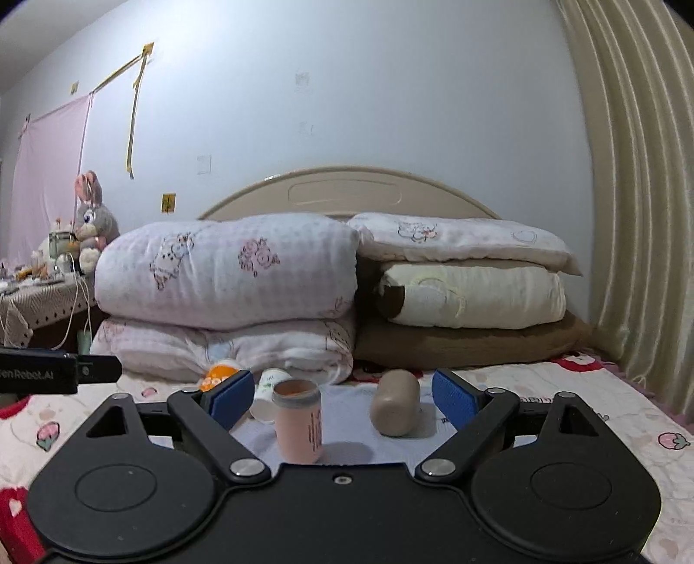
the beige bottle at (x=394, y=414), width
I'd say 7.0 cm.
What distance is the beige bottle at (x=394, y=414) from the camera at?
Somewhere near 44.7 cm.
